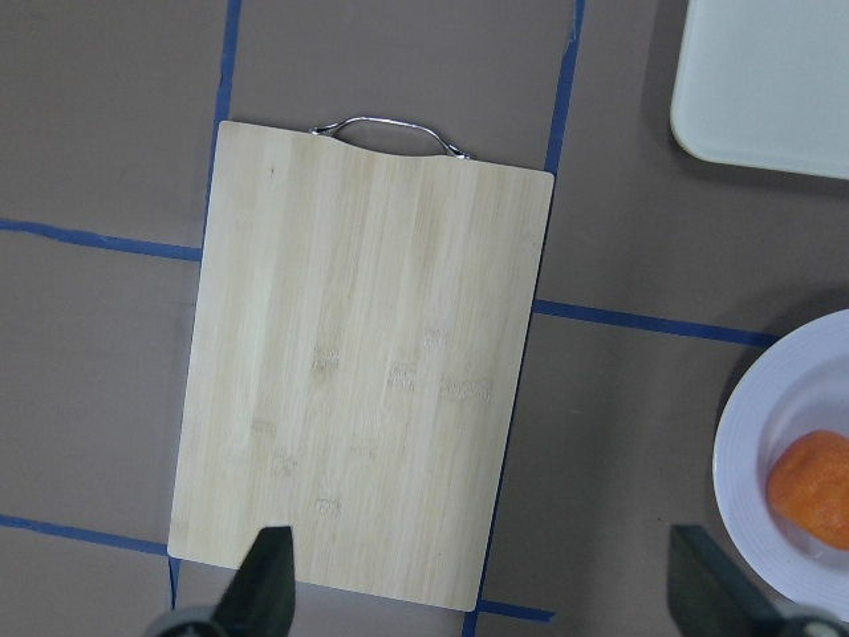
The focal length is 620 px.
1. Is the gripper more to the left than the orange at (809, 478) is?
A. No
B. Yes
B.
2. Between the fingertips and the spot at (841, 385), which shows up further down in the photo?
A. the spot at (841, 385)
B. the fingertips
B.
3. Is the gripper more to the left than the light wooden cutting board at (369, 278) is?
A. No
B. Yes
A.
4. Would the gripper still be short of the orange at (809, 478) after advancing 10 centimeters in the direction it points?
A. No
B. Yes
B.
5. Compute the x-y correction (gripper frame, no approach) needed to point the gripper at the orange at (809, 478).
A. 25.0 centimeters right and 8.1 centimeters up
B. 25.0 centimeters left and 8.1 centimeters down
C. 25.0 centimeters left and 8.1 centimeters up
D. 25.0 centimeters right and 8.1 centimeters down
D.
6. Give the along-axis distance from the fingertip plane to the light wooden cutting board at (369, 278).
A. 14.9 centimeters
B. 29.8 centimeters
B.
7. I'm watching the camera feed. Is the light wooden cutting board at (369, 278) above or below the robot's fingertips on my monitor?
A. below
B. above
B.
